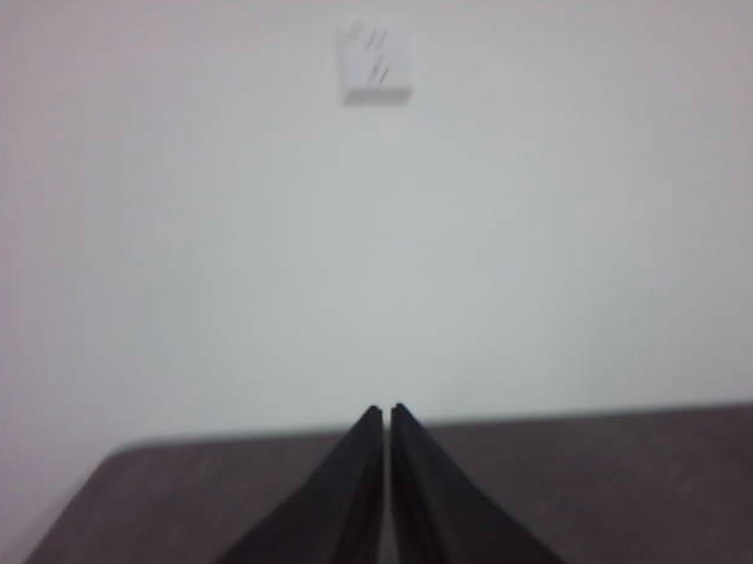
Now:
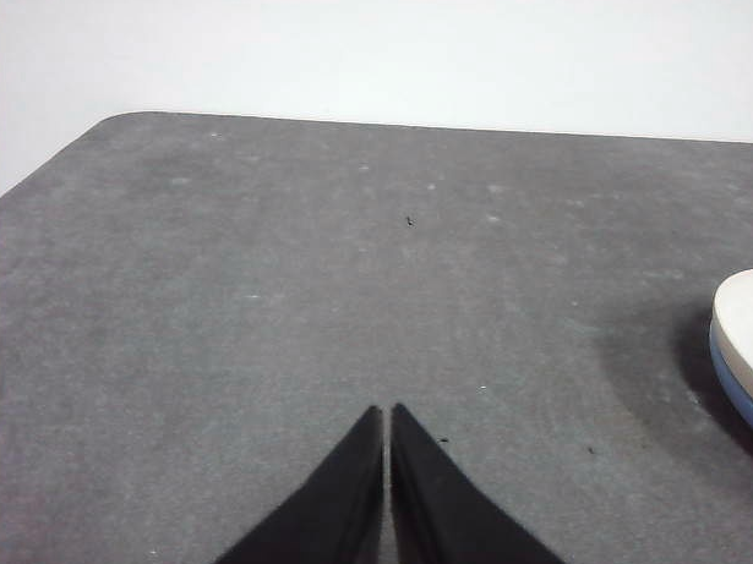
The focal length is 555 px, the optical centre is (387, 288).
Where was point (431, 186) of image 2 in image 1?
hidden
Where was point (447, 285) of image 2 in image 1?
out of view
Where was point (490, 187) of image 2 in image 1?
hidden
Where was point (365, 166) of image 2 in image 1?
hidden
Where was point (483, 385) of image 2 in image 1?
out of view
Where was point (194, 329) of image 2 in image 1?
out of view
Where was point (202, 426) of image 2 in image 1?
out of view
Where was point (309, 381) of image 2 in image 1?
out of view
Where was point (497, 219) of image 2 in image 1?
hidden
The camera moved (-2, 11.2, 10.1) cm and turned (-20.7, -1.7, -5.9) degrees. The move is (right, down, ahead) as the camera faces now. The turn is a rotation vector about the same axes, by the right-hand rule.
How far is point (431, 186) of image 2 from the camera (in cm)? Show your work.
In image 1: hidden, so can't triangulate
Estimated depth ≈ 54.5 cm
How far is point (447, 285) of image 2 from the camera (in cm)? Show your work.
In image 1: out of view, so can't triangulate
Estimated depth ≈ 39.4 cm
